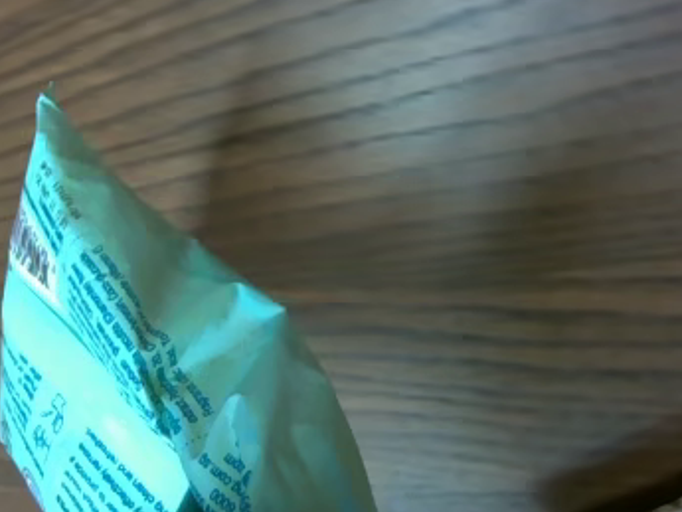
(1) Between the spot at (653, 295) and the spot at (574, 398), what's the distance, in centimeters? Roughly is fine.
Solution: About 4 cm, straight-line.
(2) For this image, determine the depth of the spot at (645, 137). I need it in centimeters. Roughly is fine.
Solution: 18 cm.
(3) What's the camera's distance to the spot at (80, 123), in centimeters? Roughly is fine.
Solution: 22 cm.
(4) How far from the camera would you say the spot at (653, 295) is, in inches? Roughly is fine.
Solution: That's 8 in.
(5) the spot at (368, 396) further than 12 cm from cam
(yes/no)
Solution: yes
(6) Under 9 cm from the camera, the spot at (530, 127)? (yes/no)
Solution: no
